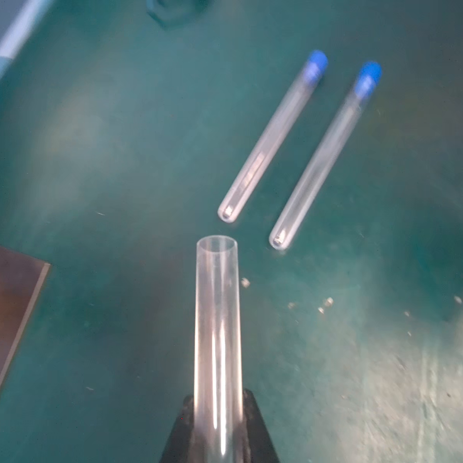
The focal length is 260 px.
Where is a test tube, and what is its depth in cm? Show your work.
Position in the image: (295, 98)
Endpoints: (222, 219), (323, 53)
Size in the image = √((323 − 222)² + (219 − 53)²) = 194 px
Physical size ≈ 16.0 cm
Depth = focal length × physical size ÷ size in the image = 260 × 16.0 ÷ 194 = 21.4 cm
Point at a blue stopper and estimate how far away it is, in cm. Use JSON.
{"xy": [316, 65], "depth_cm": 22.3}
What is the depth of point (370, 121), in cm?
21.0
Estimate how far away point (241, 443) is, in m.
0.07
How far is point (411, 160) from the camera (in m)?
0.20
